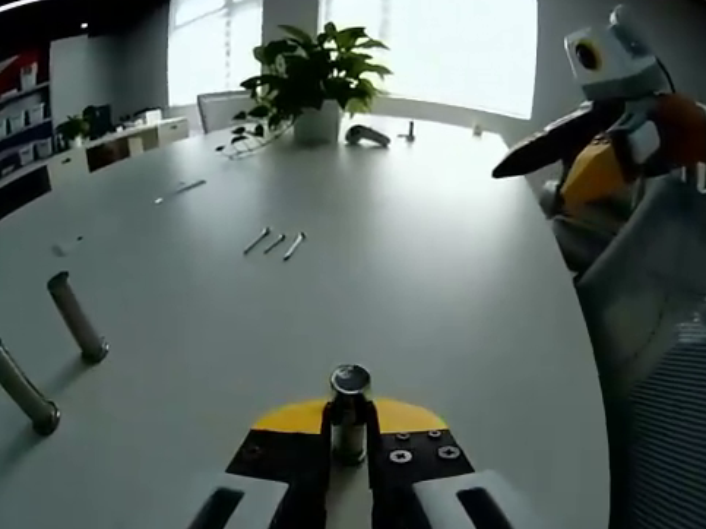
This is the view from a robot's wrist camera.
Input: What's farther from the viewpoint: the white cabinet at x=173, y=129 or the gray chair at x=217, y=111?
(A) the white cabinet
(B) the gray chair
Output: A
